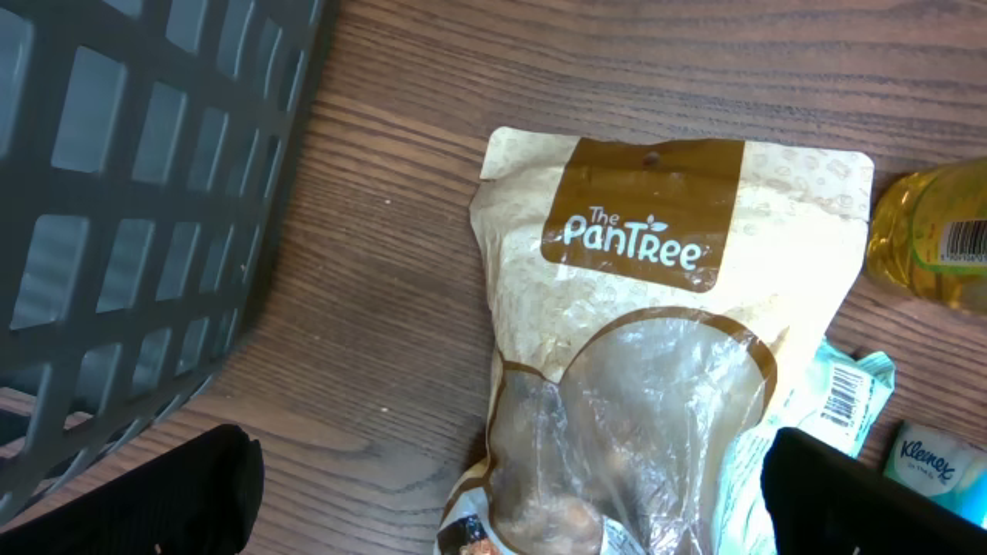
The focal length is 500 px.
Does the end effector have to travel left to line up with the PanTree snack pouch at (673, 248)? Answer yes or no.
No
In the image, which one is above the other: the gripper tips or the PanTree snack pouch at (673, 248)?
The PanTree snack pouch at (673, 248)
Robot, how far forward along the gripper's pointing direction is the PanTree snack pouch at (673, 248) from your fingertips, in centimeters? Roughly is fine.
Approx. 11 cm
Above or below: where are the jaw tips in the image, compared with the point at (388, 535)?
Above
